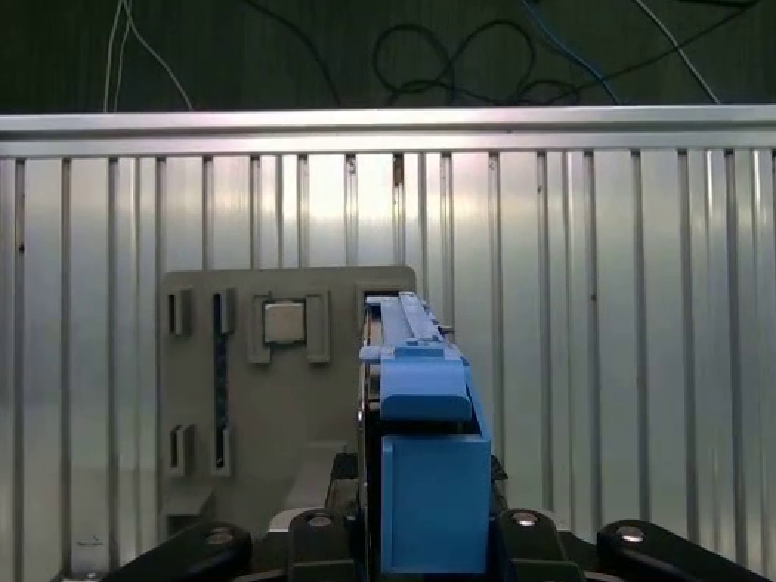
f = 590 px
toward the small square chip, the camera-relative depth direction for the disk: farther
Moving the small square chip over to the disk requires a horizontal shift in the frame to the right.
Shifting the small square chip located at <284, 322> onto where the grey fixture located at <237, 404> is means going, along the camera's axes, 4.0 centimetres left, 6.7 centimetres down and 0.7 centimetres forward.
